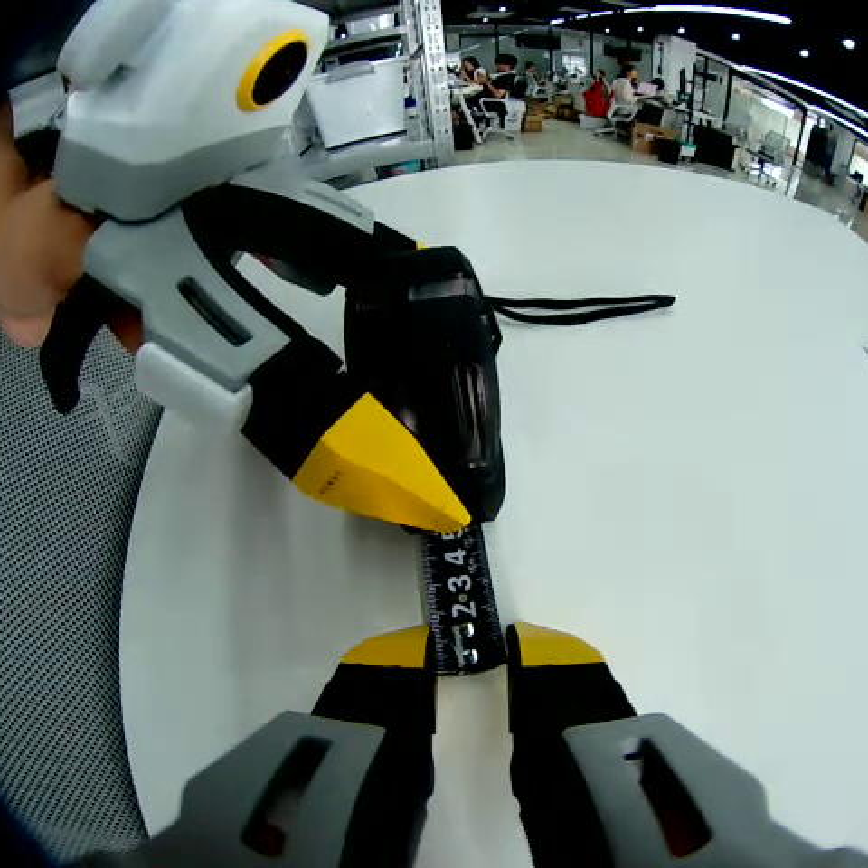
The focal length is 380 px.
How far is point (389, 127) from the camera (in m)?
0.799
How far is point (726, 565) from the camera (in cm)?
12.8
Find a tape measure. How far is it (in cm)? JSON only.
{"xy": [460, 604], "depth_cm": 11.4}
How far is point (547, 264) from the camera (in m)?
0.250
